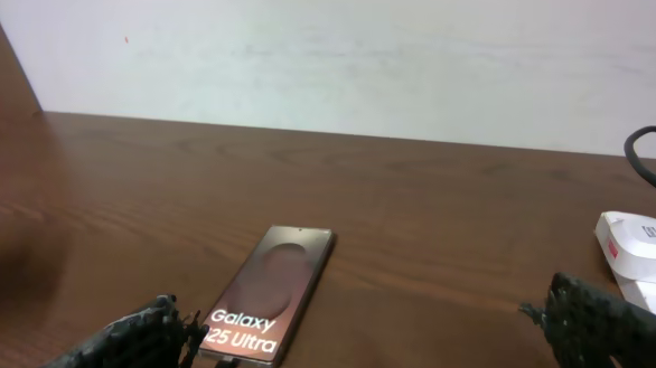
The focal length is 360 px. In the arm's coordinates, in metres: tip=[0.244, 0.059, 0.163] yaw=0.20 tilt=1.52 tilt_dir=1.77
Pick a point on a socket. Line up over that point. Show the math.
Socket: at (652, 248)
Spot straight below the gripper: below the picture
Error right in the picture ≈ 0.228 m
Error up in the picture ≈ 0.157 m
Picture right, in the arm's axes = (cos(yaw), sin(yaw)) = (cos(0.20), sin(0.20)) = (0.980, 0.199)
Picture up, in the arm's axes = (-sin(yaw), cos(yaw)) = (-0.199, 0.980)
Move = error right * picture right + error up * picture up = 0.228 * (0.980, 0.199) + 0.157 * (-0.199, 0.980) = (0.192, 0.199) m
New position = tip + move = (0.244, 0.059) + (0.192, 0.199) = (0.436, 0.258) m
Length of the move = sqrt(0.192^2 + 0.199^2) = 0.277 m
Lined up to begin with (within 0.02 m)? 0.277 >= 0.02, so no
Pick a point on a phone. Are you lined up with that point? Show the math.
Phone: at (275, 288)
Spot straight below the gripper: below the picture
Error right in the picture ≈ -0.072 m
Error up in the picture ≈ 0.174 m
Picture right, in the arm's axes = (cos(yaw), sin(yaw)) = (cos(0.20), sin(0.20)) = (0.980, 0.199)
Picture up, in the arm's axes = (-sin(yaw), cos(yaw)) = (-0.199, 0.980)
Move = error right * picture right + error up * picture up = -0.072 * (0.980, 0.199) + 0.174 * (-0.199, 0.980) = (-0.105, 0.156) m
New position = tip + move = (0.244, 0.059) + (-0.105, 0.156) = (0.139, 0.215) m
Length of the move = sqrt((-0.105)^2 + 0.156^2) = 0.188 m
Lined up (within 0.02 m)? 0.188 >= 0.02, so no
